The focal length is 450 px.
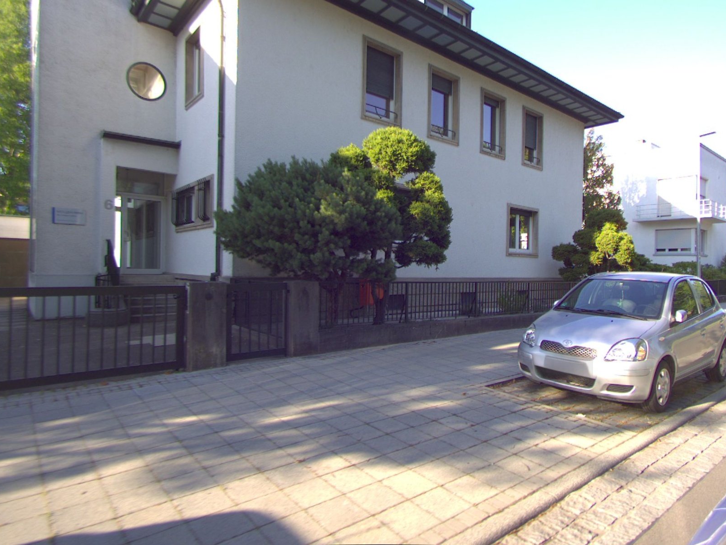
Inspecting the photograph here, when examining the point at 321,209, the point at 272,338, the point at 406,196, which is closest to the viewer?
the point at 321,209

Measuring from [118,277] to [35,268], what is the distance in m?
2.21

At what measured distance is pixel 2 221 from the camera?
65.2 ft

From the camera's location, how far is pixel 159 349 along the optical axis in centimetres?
740

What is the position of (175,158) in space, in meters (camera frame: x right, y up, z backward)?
(-5.11, 2.99, -12.47)

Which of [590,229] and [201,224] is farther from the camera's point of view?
[590,229]

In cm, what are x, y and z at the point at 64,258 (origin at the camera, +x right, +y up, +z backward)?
(-721, 33, -1121)

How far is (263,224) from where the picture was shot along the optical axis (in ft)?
23.2

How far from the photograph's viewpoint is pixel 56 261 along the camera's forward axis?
36.5 ft

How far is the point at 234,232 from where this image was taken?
7.58m

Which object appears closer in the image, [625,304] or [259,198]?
[625,304]

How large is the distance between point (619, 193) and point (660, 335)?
25.5m

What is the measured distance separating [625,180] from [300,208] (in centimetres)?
3205

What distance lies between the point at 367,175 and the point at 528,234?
1039cm

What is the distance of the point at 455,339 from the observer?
8.64m

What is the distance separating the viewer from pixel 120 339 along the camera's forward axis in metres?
8.31

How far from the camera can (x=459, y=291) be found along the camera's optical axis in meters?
13.7

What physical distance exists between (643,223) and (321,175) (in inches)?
1197

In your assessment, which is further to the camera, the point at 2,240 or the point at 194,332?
the point at 2,240

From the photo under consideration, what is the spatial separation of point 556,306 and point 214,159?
787 cm

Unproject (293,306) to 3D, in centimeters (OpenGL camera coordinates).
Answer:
(-105, -49, -686)

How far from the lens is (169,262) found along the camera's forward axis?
13.1 meters

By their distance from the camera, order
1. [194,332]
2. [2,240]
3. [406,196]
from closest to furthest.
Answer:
[194,332] → [406,196] → [2,240]
